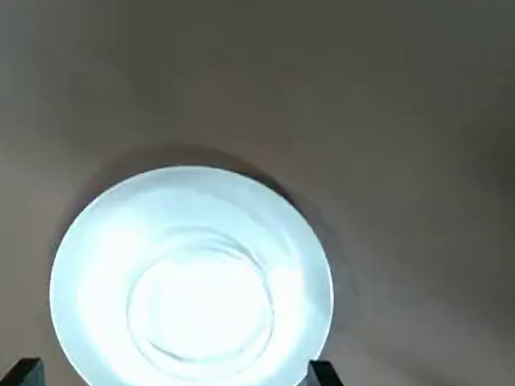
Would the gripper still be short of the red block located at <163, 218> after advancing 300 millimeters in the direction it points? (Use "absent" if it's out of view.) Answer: absent
